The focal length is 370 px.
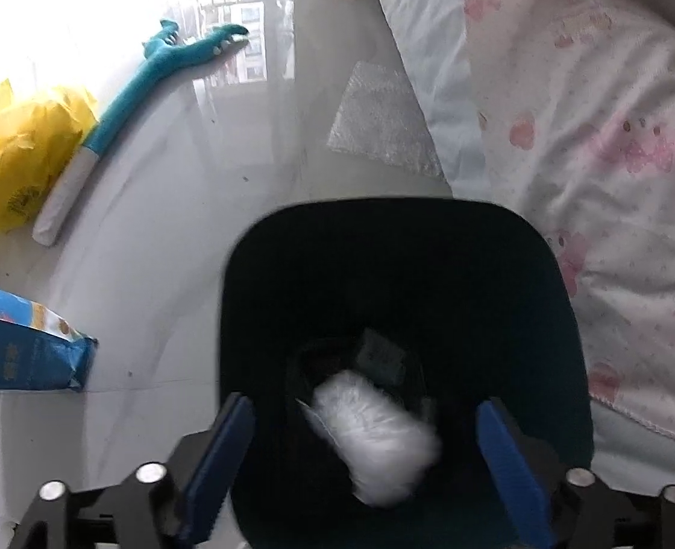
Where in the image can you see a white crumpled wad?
(375, 438)

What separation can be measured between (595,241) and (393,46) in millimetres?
783

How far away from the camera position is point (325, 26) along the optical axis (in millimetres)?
788

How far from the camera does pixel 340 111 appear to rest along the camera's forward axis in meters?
0.65

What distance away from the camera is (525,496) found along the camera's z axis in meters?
0.07

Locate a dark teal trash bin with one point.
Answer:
[402,266]

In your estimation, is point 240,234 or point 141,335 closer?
point 141,335

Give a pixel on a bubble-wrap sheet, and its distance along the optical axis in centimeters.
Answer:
[378,121], 64.4 centimeters

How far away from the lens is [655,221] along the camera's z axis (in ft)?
0.47

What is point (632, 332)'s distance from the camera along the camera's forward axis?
15.7 centimetres

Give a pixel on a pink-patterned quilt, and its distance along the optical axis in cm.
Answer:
(637,145), 14.8 cm

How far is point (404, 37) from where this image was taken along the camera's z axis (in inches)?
16.60

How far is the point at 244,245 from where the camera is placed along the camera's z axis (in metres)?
0.21

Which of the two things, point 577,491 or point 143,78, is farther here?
point 143,78

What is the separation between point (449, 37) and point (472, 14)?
4.11 inches

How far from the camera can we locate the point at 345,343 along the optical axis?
0.45 meters

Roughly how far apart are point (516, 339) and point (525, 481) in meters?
0.23

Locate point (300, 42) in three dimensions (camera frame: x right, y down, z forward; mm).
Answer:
(-95, -546, 747)

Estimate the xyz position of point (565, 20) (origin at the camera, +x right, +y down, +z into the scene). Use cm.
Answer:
(15.5, -18.7, 17.9)

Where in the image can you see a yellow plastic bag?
[17, 157]

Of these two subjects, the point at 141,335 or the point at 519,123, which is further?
the point at 141,335

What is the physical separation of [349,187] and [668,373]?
50.9 cm
